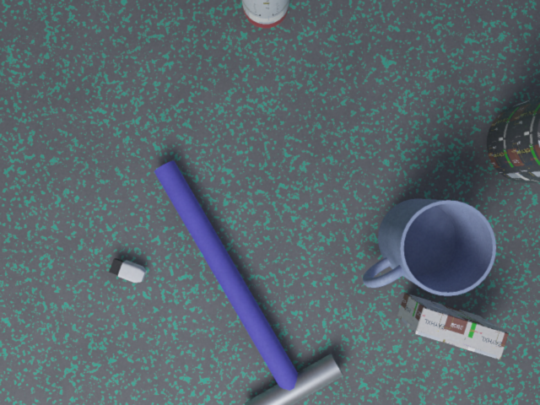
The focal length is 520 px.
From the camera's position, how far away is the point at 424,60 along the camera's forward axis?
0.577 m

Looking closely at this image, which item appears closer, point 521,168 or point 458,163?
point 521,168

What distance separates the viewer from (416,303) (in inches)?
21.05

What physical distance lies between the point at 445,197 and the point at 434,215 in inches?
1.00

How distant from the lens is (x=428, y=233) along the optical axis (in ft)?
1.895

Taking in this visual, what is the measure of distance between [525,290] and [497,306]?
3.6cm

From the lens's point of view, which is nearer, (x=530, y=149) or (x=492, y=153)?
(x=530, y=149)

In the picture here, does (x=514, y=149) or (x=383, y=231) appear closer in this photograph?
(x=514, y=149)

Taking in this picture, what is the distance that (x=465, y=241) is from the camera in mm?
550

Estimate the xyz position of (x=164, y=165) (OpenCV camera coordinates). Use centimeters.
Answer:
(-11.3, -3.9, 55.4)

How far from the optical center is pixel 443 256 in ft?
1.897

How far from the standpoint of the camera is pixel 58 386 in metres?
0.585

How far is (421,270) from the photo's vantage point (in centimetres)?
57.9

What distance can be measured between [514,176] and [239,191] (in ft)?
0.973

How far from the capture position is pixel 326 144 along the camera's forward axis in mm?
579

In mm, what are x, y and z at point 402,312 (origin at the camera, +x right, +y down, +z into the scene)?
(145, 121, 571)

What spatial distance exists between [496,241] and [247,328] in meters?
0.294
